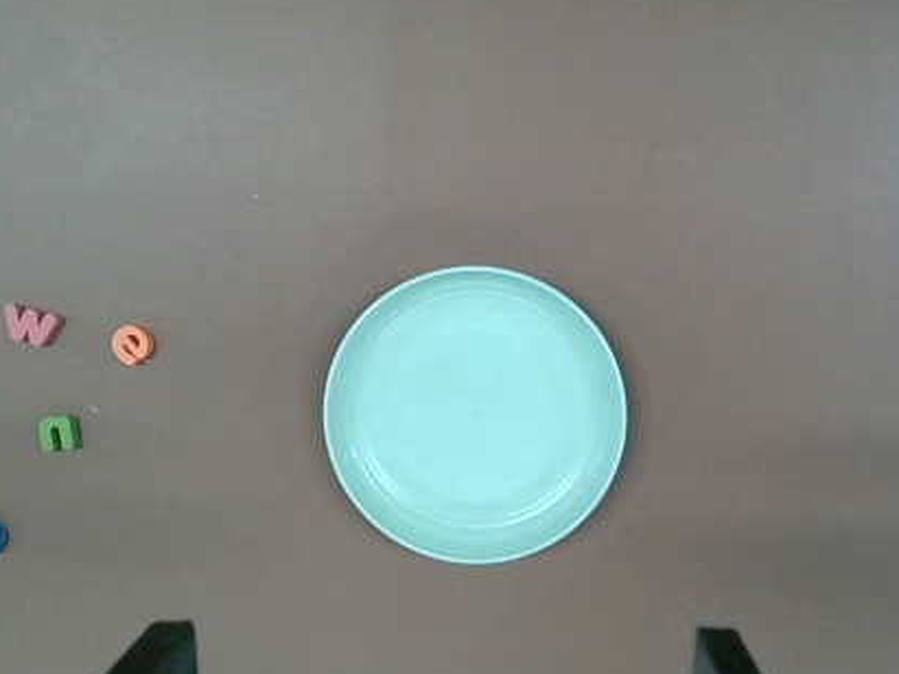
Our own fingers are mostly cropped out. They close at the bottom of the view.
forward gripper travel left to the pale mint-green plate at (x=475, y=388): 16 inches
